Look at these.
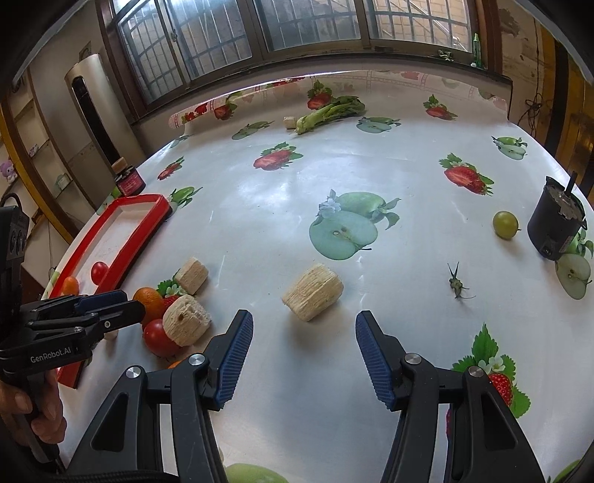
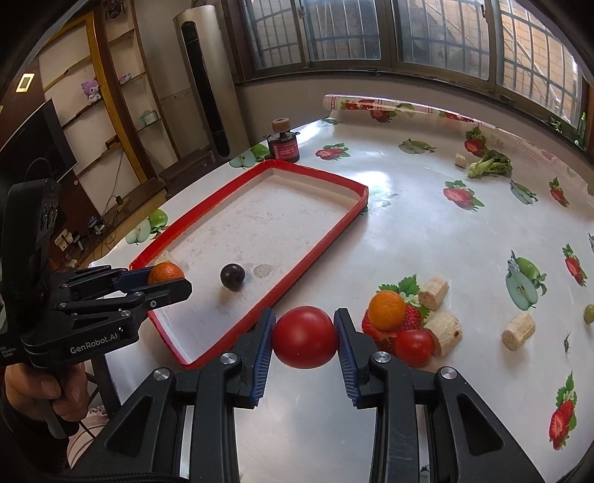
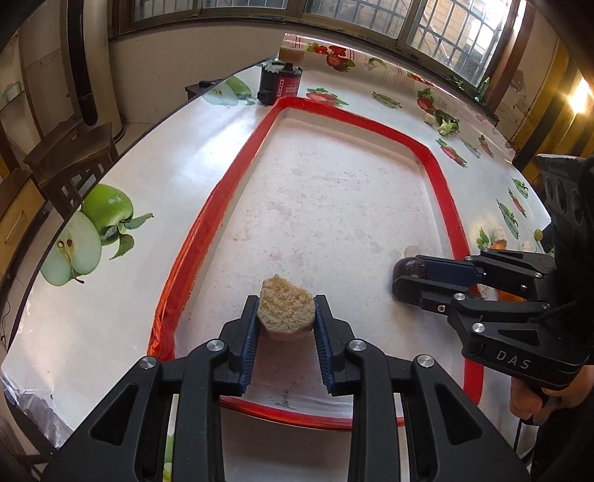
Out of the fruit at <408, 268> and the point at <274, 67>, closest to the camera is the fruit at <408, 268>.
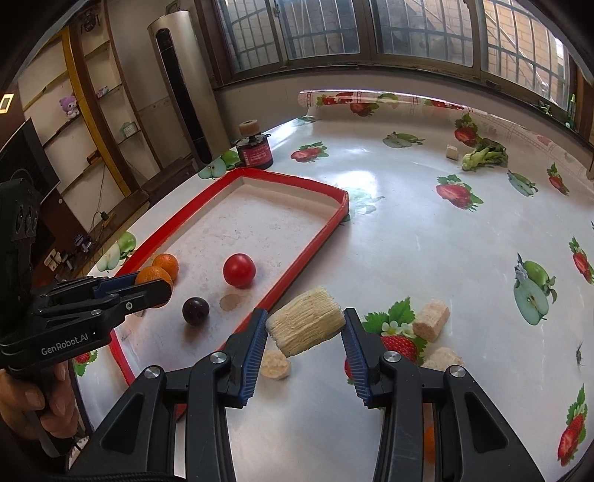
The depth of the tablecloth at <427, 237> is 225 mm.
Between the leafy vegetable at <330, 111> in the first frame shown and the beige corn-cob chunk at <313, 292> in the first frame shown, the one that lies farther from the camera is the leafy vegetable.
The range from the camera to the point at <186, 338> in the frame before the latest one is 113 mm.
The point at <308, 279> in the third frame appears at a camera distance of 147 mm.
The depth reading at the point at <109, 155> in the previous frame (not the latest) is 662 mm.
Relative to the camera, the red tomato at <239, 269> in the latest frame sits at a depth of 207 mm.
